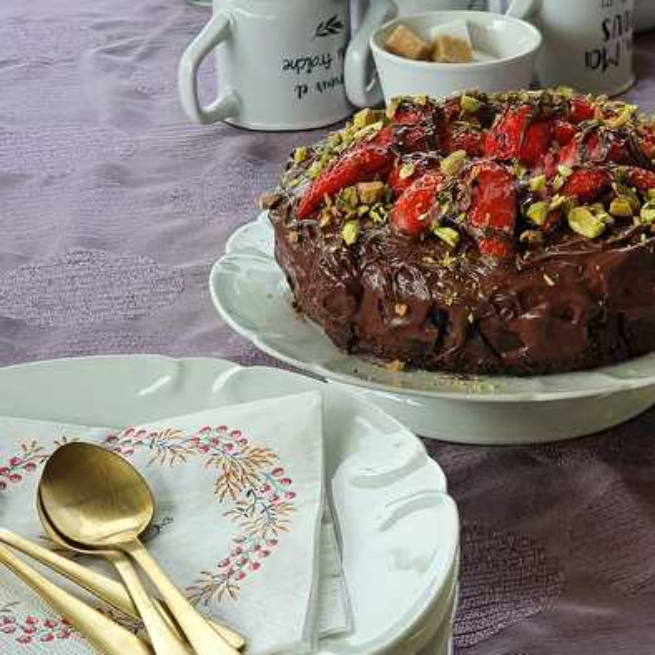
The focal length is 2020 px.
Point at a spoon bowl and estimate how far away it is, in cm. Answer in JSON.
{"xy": [95, 496], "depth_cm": 82.2}
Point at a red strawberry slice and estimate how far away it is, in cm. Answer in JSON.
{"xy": [492, 208], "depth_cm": 93.8}
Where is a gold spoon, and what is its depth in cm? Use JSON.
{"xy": [155, 625], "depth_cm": 74.6}
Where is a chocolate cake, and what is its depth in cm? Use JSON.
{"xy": [507, 233], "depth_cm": 93.6}
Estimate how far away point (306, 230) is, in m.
0.98
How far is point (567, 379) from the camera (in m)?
0.95
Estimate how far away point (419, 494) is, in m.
0.81
